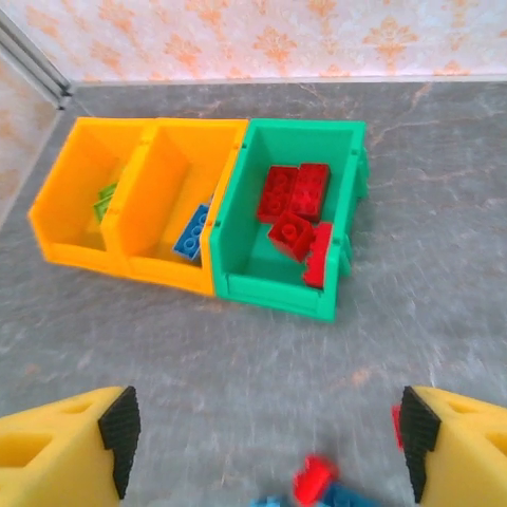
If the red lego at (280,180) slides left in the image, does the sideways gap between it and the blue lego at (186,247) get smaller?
yes
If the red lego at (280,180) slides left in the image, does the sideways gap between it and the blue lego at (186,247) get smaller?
yes
